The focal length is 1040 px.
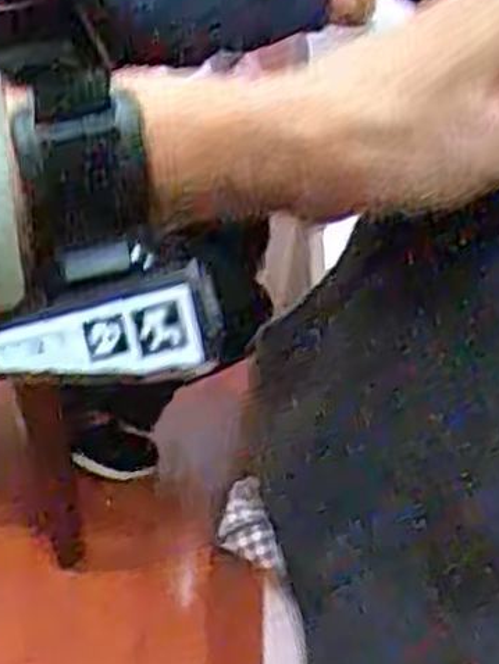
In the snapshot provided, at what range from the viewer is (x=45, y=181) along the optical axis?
0.32 metres

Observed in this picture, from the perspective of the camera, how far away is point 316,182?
1.007ft

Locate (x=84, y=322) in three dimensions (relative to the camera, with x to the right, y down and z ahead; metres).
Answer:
(-0.049, -0.003, 0.306)

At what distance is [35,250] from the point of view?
1.117ft

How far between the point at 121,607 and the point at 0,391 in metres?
0.35

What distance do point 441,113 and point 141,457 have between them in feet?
4.18

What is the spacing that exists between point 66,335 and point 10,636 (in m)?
1.20

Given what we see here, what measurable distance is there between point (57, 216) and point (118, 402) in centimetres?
117.2

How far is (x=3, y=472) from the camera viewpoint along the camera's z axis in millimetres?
1447

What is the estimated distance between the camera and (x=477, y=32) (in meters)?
0.30

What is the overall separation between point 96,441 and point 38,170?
1.24 m

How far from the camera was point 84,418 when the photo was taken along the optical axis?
1488mm

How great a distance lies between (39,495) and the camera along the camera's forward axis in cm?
143.8

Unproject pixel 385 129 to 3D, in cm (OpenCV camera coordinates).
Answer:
(3.7, -5.4, 30.0)

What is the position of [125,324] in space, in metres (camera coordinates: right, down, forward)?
(-0.036, -0.002, 0.306)

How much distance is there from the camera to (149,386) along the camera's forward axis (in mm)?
1502

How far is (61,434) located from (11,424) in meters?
0.08

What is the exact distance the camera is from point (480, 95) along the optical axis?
0.30m
